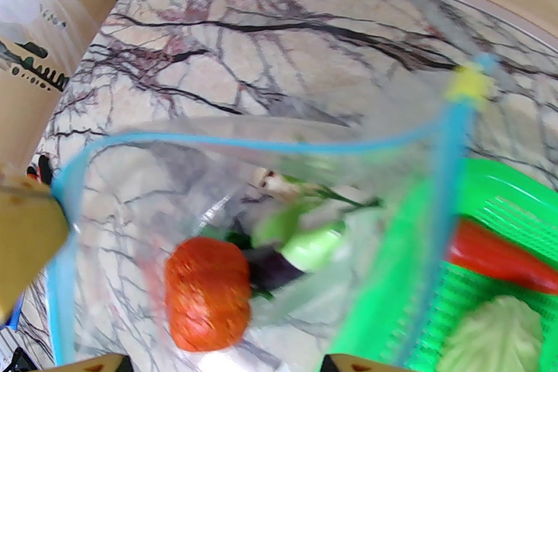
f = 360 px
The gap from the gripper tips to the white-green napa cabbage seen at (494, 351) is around 0.205 m.
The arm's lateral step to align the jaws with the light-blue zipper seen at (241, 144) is 0.010 m right.
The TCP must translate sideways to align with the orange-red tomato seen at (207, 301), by 0.016 m left.
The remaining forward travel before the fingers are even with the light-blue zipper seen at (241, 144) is 0.276 m.
